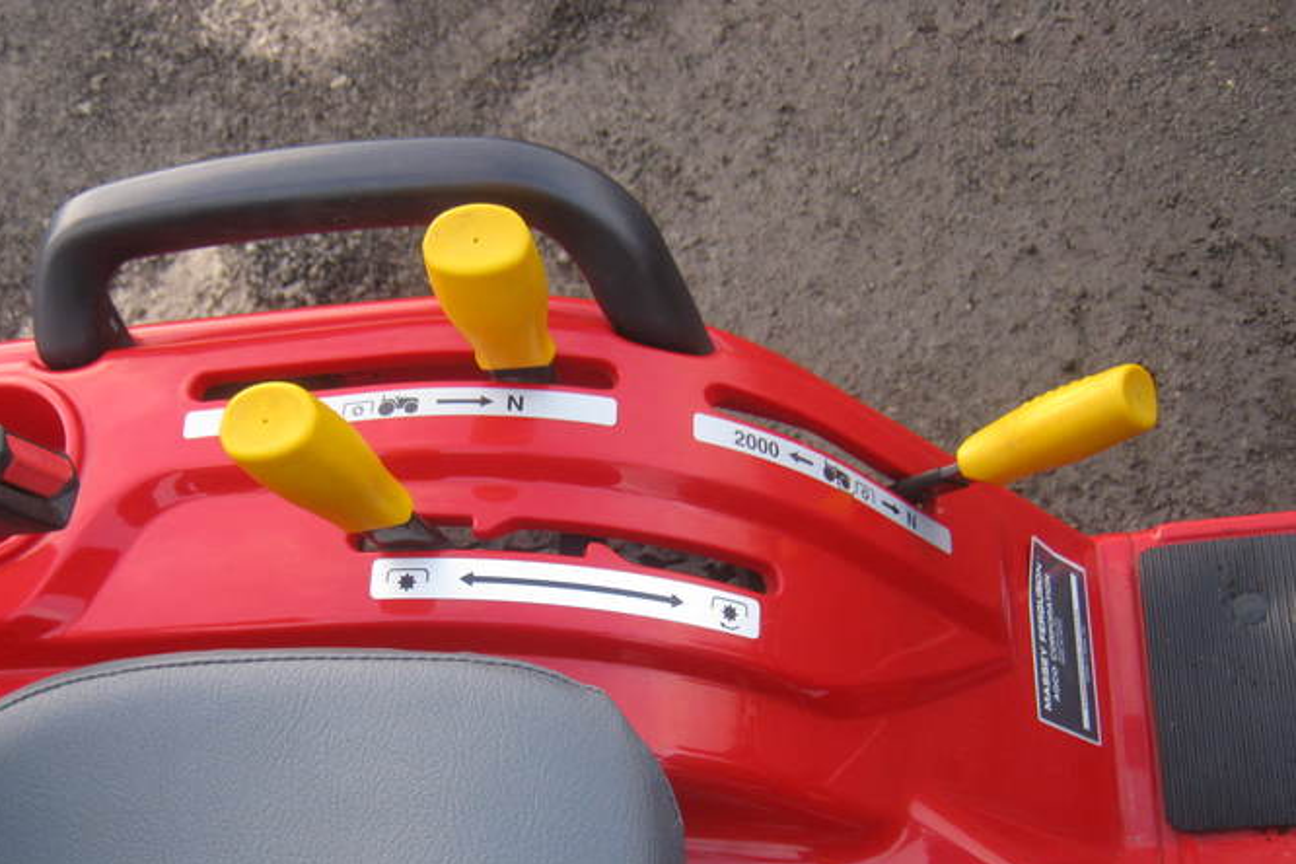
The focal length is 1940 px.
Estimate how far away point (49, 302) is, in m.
0.902
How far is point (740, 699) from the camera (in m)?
0.847
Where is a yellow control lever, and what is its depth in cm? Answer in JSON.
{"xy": [1061, 427], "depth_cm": 82.4}
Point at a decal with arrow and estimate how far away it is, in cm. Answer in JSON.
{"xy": [444, 405], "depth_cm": 86.9}
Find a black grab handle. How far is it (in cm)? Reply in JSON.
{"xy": [341, 209], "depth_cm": 84.9}
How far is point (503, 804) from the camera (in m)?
0.745
